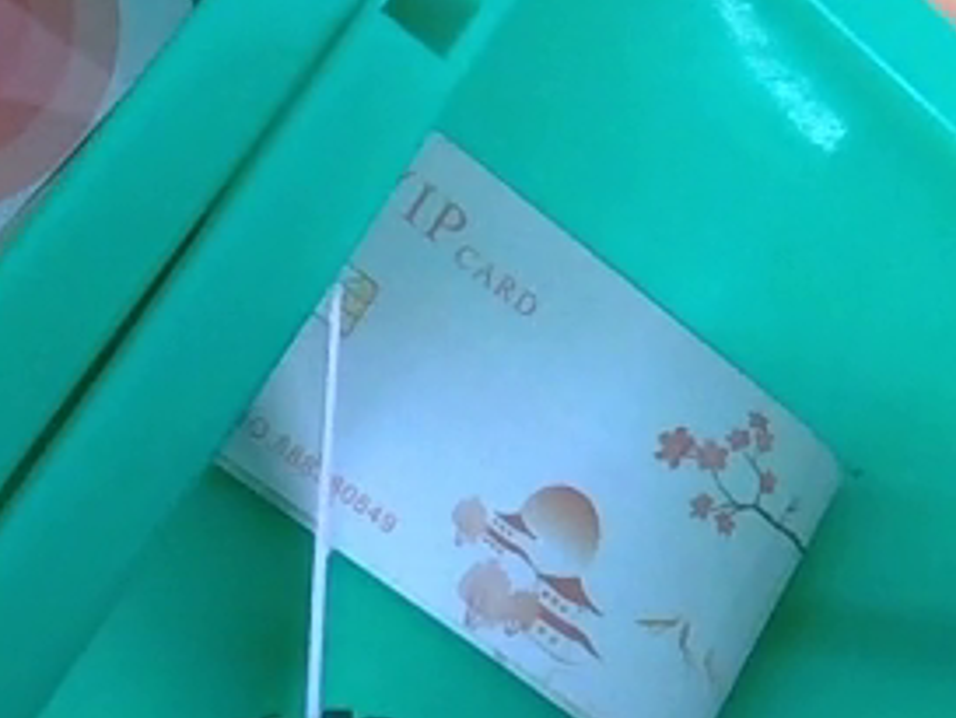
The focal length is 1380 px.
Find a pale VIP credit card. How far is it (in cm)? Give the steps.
Location: (558, 467)
Edge pixels: (343, 311), (769, 612)
Apparent size = √((769 − 343)² + (612 − 311)²) = 522 px
Physical size ≈ 7.8 cm
Distance from the camera = focal length × physical size / apparent size = 1380 × 7.8 / 522 = 20.6 cm
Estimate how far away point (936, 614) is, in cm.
17.9
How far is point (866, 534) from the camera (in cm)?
19.9
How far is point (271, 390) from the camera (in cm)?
18.4
